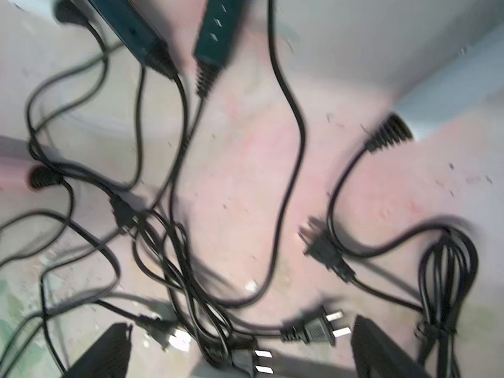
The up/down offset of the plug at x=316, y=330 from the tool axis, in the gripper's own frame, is 14 centimeters down.
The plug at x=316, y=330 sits 18 centimeters from the gripper's fingertips.
